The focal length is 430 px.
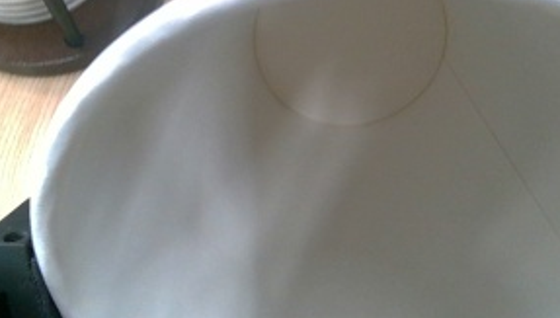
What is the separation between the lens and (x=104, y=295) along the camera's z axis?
0.206ft

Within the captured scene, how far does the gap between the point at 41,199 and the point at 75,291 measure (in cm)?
1.5

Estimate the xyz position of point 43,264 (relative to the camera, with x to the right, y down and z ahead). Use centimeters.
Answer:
(-3.1, 1.4, 5.5)

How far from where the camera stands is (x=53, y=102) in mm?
188

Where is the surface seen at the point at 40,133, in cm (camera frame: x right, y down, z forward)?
(-10.6, -1.1, 18.4)

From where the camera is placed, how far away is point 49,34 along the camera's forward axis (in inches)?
7.23

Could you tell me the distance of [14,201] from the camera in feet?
0.577

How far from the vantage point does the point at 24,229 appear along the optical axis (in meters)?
0.058

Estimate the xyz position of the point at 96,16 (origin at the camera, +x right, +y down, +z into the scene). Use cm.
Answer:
(-8.3, -6.4, 19.0)

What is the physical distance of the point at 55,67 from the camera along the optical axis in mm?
185

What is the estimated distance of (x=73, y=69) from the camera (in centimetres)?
19.0

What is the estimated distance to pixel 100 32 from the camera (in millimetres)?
189

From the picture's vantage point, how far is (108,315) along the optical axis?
0.206ft
